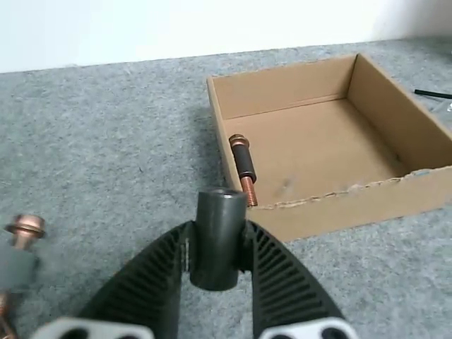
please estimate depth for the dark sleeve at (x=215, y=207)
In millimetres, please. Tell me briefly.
Looks like 109 millimetres.

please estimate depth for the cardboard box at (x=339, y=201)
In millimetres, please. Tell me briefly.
Looks like 200 millimetres.

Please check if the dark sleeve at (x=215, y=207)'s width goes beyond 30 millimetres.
no

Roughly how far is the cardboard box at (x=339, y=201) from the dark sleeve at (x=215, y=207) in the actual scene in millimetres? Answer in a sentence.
It's about 117 millimetres.

